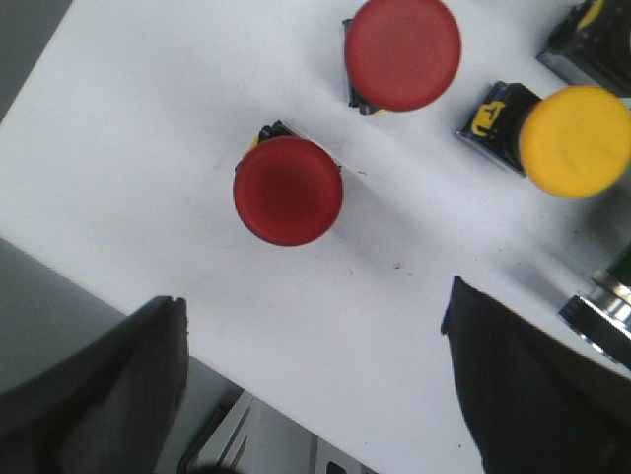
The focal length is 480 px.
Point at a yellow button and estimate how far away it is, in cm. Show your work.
Pixel: (575, 138)
Edge pixels: (575, 86), (575, 197)
Apparent span = 197 − 86 = 111 px
True span ≈ 3.7 cm
Depth = focal length × true span ÷ apparent span = 480 × 3.7 ÷ 111 = 16.0 cm
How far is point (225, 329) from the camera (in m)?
0.256
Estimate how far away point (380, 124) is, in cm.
23.5
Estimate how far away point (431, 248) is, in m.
0.250
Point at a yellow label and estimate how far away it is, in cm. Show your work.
Pixel: (487, 114)
Edge pixels: (475, 134), (496, 100)
Apparent span = √((496 − 475)² + (134 − 100)²) = 40 px
True span ≈ 1.6 cm
Depth = focal length × true span ÷ apparent span = 480 × 1.6 ÷ 40 = 19.2 cm
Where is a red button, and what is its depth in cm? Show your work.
Pixel: (404, 46)
Edge pixels: (345, 55), (459, 55)
Apparent span = 459 − 345 = 114 px
True span ≈ 3.7 cm
Depth = focal length × true span ÷ apparent span = 480 × 3.7 ÷ 114 = 15.6 cm
